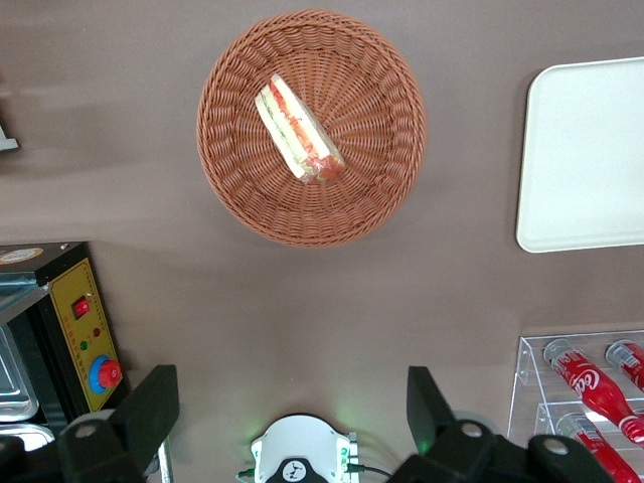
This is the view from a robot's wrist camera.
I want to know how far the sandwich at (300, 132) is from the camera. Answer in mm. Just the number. 449
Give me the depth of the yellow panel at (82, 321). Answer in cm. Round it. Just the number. 58
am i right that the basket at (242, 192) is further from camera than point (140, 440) Yes
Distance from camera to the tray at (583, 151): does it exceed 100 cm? No
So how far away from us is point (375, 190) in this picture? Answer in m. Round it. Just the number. 0.55
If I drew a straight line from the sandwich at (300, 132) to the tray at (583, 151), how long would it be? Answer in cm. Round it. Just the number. 41
